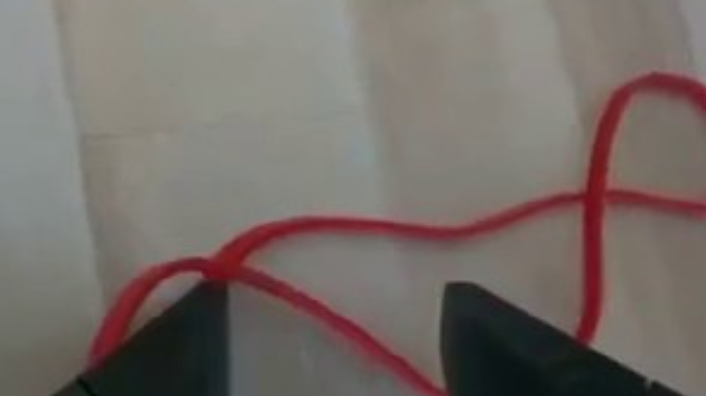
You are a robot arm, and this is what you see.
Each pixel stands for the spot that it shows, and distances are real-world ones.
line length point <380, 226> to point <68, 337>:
49mm
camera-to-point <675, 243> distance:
150mm
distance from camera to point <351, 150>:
120mm
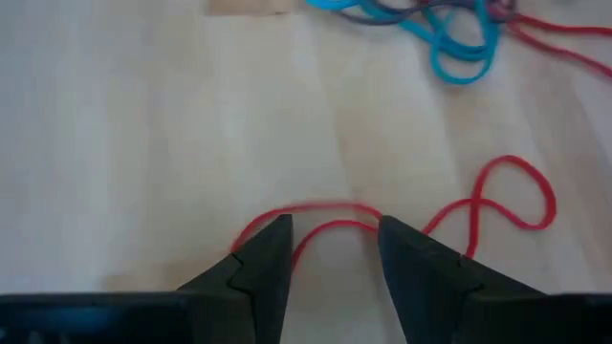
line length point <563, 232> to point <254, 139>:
129mm
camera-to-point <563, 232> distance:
124mm
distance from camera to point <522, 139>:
131mm
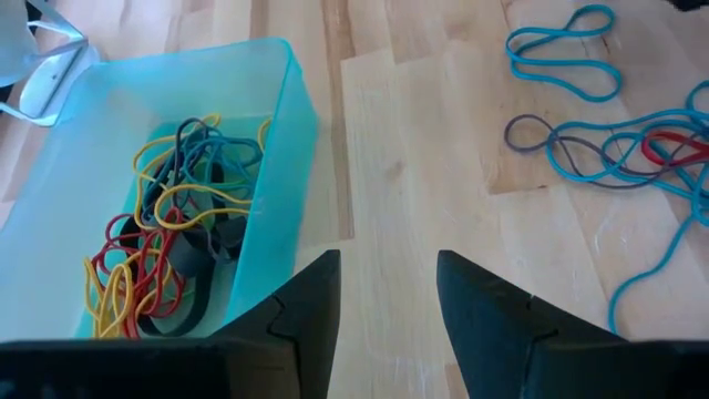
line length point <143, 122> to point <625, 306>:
377mm
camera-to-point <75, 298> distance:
274mm
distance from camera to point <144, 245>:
246mm
